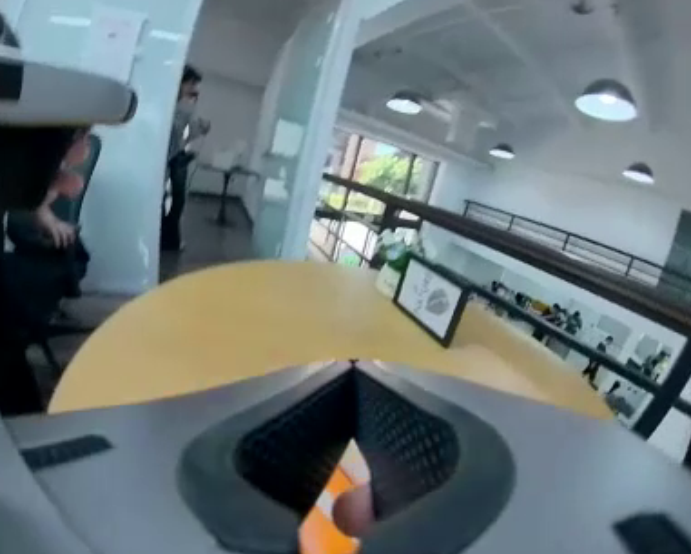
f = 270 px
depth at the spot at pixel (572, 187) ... 157.9 in
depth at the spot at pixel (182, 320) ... 17.7 in
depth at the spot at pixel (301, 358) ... 17.8 in
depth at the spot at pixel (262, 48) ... 105.6 in
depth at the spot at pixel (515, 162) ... 188.4 in
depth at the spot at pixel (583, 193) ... 151.9 in
